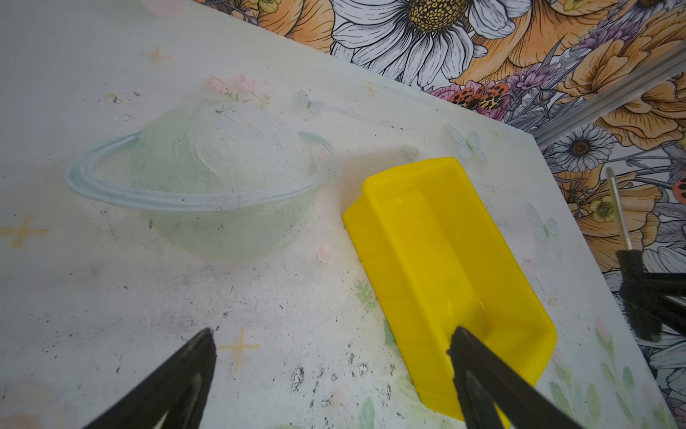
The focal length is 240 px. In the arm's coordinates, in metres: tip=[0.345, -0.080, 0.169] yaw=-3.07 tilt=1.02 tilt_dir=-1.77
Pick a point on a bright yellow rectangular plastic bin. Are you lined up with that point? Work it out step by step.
Bright yellow rectangular plastic bin: at (441, 267)
Going straight down, the gripper lands at: (264, 347)
Gap right in the image ~ 0.239 m
Gap up in the image ~ 0.094 m
Image right, in the arm's axes = (cos(yaw), sin(yaw)) = (cos(-3.07), sin(-3.07)) = (-0.997, -0.072)
Image up, in the arm's axes = (-sin(yaw), cos(yaw)) = (0.072, -0.997)
Move = gap right * image right + gap up * image up = 0.239 * (-0.997, -0.072) + 0.094 * (0.072, -0.997) = (-0.232, -0.111) m
New position = tip + move = (0.345, -0.080) + (-0.232, -0.111) = (0.113, -0.191) m
Length of the move = sqrt((-0.232)**2 + (-0.111)**2) = 0.257 m
Lined up (within 0.02 m)? 0.257 >= 0.02, so no
